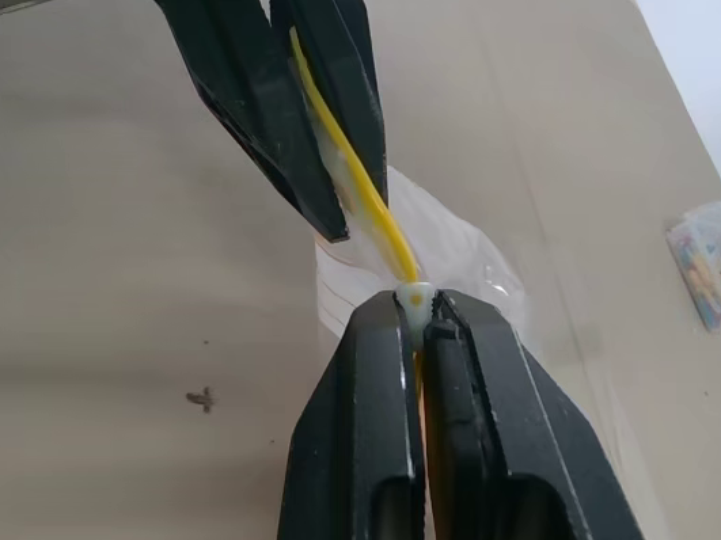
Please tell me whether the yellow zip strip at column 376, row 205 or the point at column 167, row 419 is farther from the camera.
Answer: point at column 167, row 419
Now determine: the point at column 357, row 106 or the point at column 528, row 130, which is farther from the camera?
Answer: point at column 528, row 130
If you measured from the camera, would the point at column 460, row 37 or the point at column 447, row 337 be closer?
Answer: point at column 447, row 337
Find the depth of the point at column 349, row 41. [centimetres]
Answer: 10.9
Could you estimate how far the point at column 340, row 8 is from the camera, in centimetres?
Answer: 11.0
